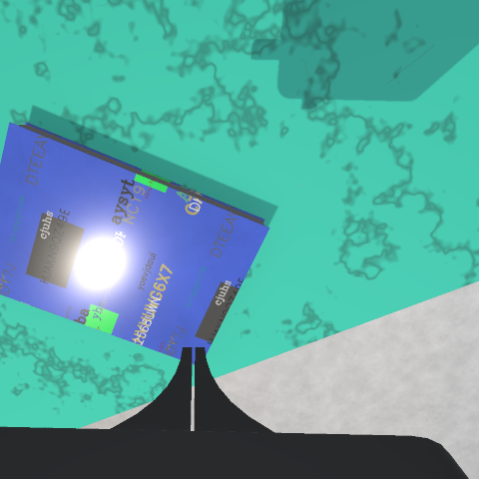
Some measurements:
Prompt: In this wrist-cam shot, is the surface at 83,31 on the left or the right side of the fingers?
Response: I'd say left.

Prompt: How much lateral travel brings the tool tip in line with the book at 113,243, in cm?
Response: About 7 cm to the left, I think.

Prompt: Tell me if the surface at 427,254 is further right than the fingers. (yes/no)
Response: yes

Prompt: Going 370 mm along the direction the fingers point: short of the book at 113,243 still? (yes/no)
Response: no

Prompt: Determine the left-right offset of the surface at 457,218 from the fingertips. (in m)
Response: 0.22 m to the right, roughly.

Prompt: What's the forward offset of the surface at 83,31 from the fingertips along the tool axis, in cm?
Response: That'd be 19 cm.

